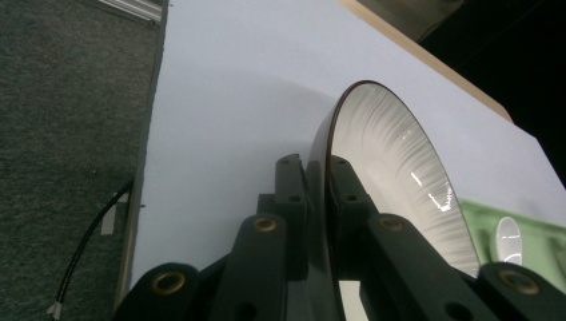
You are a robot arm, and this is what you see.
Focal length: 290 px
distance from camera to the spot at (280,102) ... 0.19 metres
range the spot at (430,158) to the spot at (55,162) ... 0.78 metres
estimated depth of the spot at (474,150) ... 0.37 metres
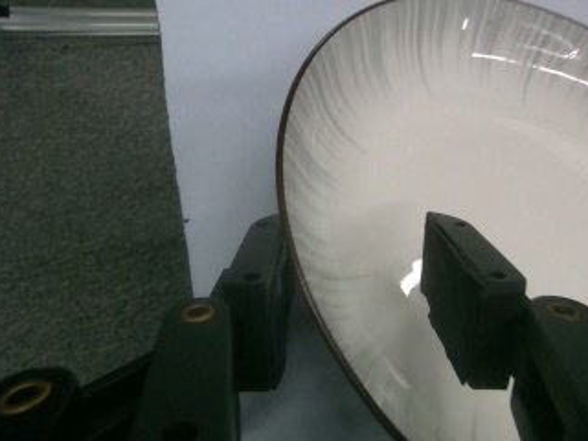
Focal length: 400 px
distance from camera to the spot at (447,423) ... 0.10 metres
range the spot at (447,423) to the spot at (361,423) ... 0.02 metres
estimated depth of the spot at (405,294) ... 0.11 metres
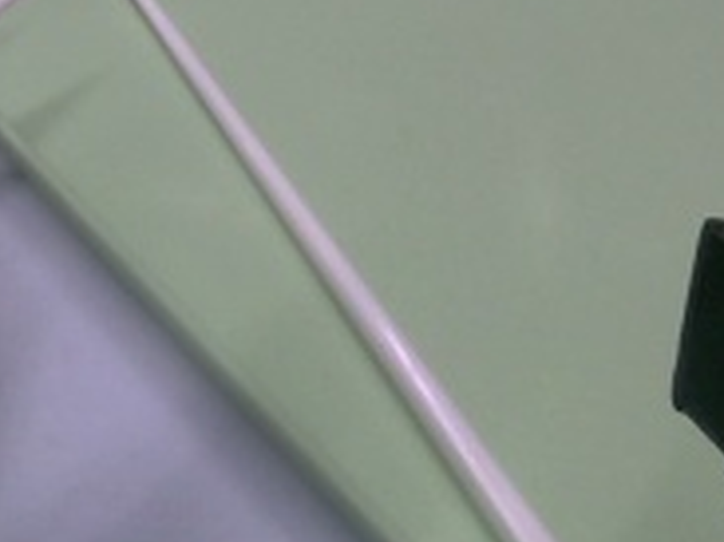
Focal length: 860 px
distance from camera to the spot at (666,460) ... 0.19 metres
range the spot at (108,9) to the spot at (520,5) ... 0.13 metres
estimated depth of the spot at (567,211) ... 0.23 metres
